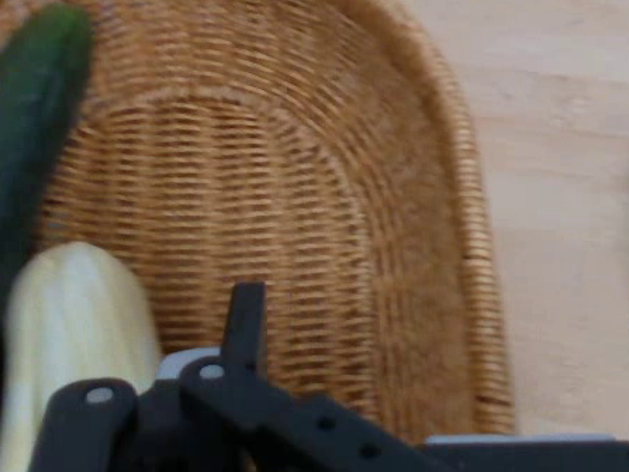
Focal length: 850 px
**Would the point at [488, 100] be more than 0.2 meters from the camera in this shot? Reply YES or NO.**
YES

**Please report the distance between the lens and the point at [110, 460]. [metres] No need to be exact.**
approximately 0.12 meters

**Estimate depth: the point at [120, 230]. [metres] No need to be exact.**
approximately 0.37 meters

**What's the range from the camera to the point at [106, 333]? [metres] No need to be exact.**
approximately 0.31 meters

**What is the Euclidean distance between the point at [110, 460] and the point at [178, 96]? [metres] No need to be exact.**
approximately 0.29 meters

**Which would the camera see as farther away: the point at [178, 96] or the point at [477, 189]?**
the point at [178, 96]

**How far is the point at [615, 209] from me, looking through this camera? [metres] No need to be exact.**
approximately 0.34 meters

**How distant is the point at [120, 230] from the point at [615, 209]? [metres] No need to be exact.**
approximately 0.21 meters

